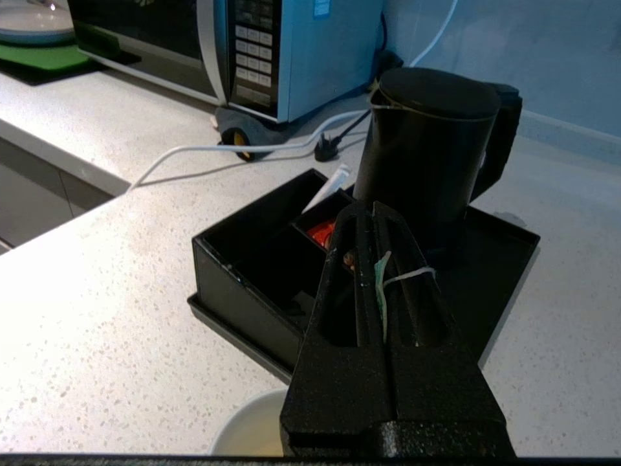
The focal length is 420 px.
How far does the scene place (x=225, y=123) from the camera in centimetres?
63.8

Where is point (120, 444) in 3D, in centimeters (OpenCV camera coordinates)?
(-13.2, 14.8, 29.7)

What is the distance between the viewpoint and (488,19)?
28.92 inches

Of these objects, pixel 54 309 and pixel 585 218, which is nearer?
pixel 54 309

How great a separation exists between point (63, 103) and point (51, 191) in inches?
5.91

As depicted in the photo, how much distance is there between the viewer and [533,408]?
0.342m

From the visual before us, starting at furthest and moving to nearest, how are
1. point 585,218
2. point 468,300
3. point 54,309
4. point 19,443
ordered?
point 585,218 > point 468,300 > point 54,309 > point 19,443

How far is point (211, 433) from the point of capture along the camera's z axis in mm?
308

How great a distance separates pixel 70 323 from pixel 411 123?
13.46 inches

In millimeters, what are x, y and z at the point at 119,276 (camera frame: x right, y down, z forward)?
(-186, 43, 422)

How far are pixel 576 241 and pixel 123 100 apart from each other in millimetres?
746

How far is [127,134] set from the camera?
658mm

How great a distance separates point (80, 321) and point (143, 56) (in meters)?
0.527

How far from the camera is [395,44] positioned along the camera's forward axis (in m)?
0.832

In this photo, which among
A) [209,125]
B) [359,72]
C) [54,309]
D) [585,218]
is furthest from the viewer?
[359,72]

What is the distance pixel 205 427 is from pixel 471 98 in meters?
0.358

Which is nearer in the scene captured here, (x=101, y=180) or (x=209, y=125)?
(x=101, y=180)

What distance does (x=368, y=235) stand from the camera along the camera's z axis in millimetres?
114

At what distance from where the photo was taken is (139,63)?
0.746m

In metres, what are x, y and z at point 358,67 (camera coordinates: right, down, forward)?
(0.092, -0.315, 0.803)

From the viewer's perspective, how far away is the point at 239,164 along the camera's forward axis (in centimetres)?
61.0

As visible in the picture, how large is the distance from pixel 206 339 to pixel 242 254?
0.266 ft

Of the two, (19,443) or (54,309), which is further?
(54,309)
